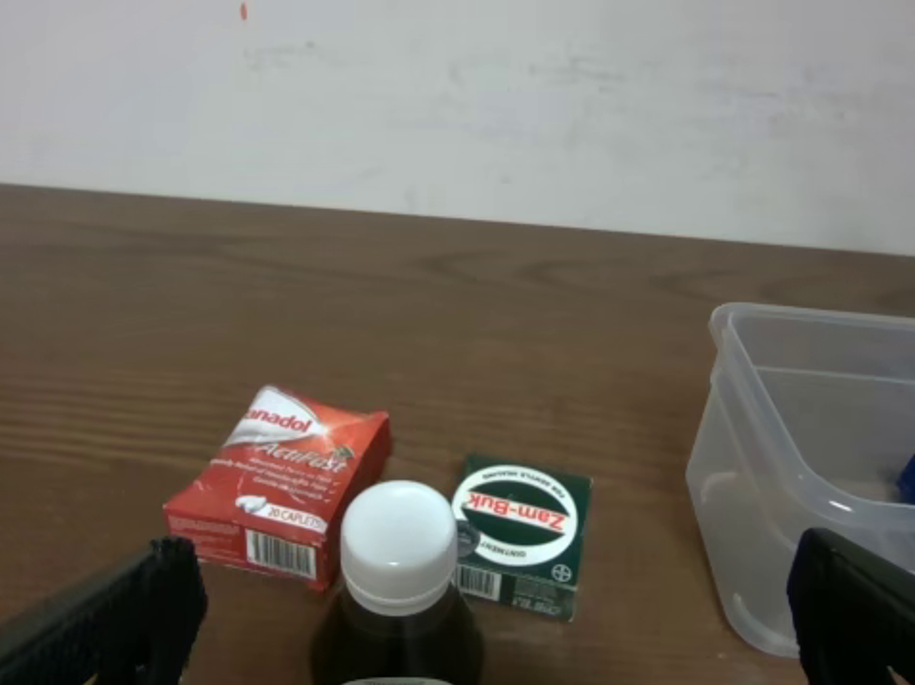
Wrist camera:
Where does the green Zam-Buk box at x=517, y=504 sit laterally compared with the fingertips?
=> right: 17 millimetres
What's the approach distance from the fingertips to the dark bottle?
a: 42 millimetres b: 82 millimetres
=> a
With a tolerance of 50 millimetres, is the gripper pointed at the dark bottle?
a: No b: Yes
=> a
The distance from the gripper fingertips to the white cap is what?
a: 34 millimetres b: 68 millimetres
=> b
Is the gripper going to be short of the green Zam-Buk box even after moving 230 millimetres in the direction it points?
a: Yes b: No
=> b
